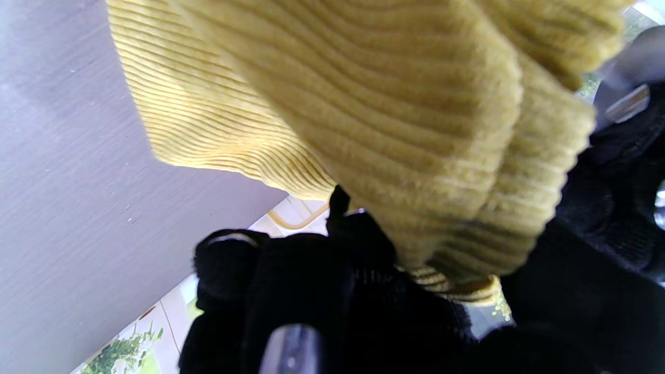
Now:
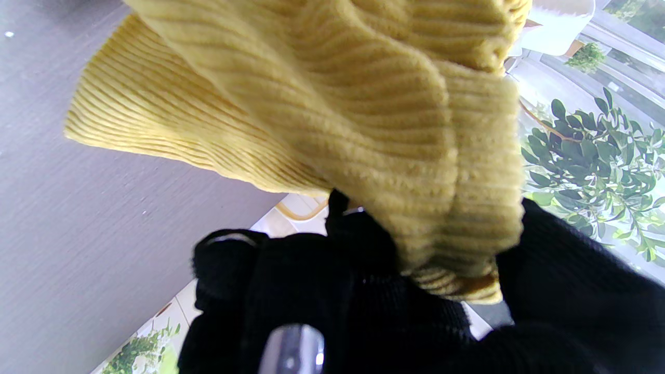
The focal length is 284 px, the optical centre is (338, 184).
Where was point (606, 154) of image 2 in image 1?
hidden
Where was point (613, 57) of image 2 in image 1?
hidden
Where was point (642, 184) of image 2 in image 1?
hidden
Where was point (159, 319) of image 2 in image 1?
[142, 322]
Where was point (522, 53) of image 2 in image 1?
hidden
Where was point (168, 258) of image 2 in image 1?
[153, 264]
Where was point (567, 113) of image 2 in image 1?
hidden
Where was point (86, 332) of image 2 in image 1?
[65, 335]
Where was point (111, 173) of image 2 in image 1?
[96, 182]
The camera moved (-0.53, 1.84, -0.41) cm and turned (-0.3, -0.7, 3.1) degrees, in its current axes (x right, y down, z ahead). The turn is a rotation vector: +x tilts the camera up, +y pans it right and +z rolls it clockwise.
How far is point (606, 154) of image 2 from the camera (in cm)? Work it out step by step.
Same point in image 1: hidden, so can't triangulate
Depth by eye ≈ 50.4 cm
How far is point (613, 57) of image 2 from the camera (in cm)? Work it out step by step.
Same point in image 1: hidden, so can't triangulate
Depth by eye ≈ 56.7 cm
